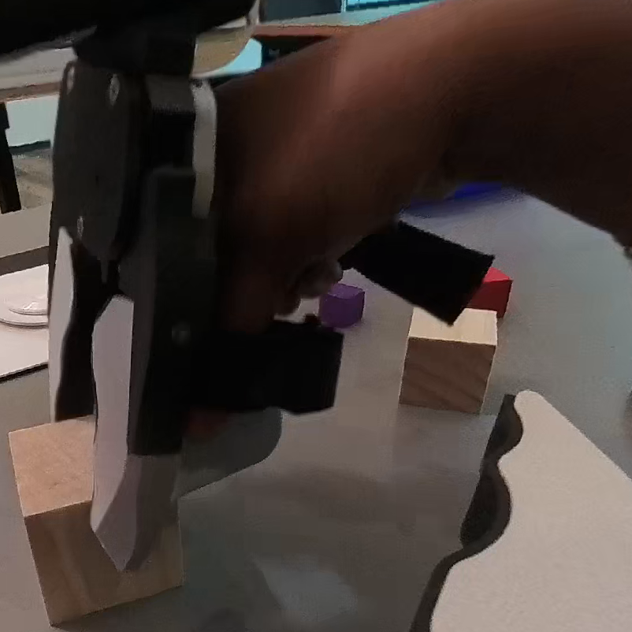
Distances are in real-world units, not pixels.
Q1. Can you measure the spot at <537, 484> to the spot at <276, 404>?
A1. Around 3.4in, point to point.

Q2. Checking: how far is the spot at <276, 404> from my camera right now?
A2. Its depth is about 6.9in.

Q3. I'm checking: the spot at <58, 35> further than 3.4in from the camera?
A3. yes

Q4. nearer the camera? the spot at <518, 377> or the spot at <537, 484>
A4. It's the spot at <537, 484>.

